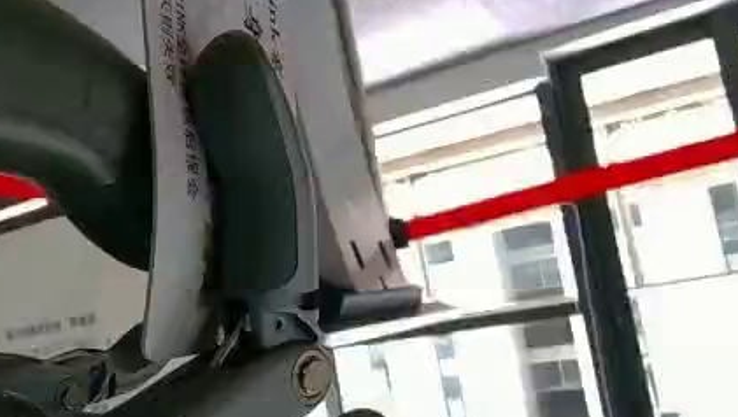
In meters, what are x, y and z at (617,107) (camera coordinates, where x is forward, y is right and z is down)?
(3.794, 1.148, -0.470)

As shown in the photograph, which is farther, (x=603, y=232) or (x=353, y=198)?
(x=603, y=232)

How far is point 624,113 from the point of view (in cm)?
377.4

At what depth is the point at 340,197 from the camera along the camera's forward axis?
49.96 inches

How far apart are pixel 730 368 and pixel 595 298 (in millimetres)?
568

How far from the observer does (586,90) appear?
3.820m

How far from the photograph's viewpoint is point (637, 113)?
12.324 ft

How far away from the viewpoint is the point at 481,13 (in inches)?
118.49

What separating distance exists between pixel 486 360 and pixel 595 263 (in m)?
0.738

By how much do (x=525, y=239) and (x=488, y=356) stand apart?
1.978 feet

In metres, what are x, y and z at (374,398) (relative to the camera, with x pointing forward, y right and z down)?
(4.066, 0.016, 1.019)

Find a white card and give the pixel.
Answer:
(188, 42)

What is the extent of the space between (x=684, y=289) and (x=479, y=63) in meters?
1.309

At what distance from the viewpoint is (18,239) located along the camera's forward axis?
336.3cm

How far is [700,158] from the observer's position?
1.398 m

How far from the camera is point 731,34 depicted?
3.534 meters
